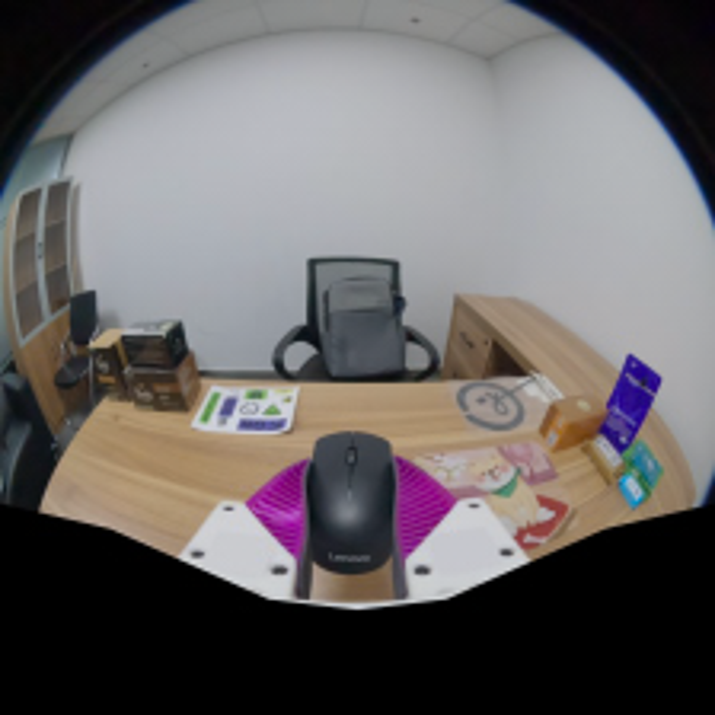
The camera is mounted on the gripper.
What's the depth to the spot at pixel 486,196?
Depth: 1.4 metres.
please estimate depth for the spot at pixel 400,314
Depth: 1.2 metres.
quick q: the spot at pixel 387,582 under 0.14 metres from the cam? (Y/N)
N
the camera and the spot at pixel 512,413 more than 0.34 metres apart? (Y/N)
Y
